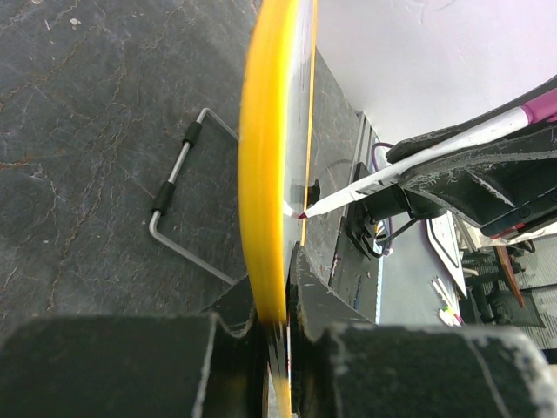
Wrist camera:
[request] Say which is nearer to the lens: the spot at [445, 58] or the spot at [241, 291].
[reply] the spot at [241, 291]
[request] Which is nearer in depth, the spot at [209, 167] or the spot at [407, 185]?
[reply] the spot at [407, 185]
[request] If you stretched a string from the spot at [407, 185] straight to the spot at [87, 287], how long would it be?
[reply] roughly 18.9cm
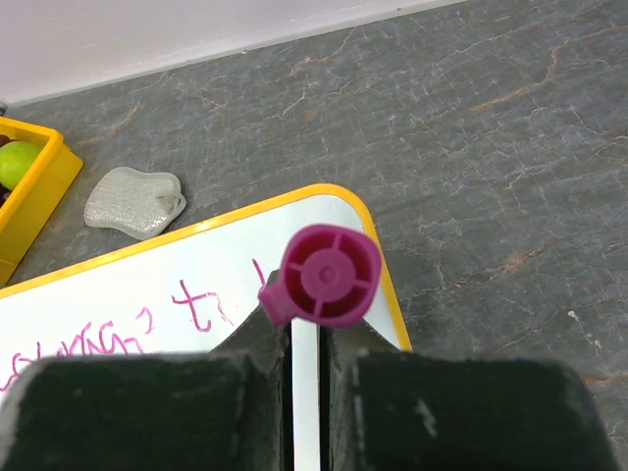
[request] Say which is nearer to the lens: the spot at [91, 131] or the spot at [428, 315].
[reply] the spot at [428, 315]
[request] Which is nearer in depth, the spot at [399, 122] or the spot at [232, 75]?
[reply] the spot at [399, 122]
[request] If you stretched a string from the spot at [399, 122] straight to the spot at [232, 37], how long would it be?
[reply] roughly 31.1cm
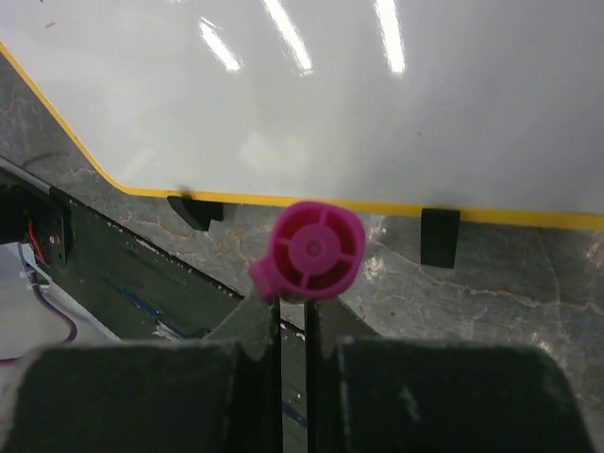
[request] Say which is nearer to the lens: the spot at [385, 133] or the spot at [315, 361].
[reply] the spot at [315, 361]
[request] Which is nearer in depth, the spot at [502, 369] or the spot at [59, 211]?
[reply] the spot at [502, 369]
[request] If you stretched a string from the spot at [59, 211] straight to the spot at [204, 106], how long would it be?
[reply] roughly 30.3cm
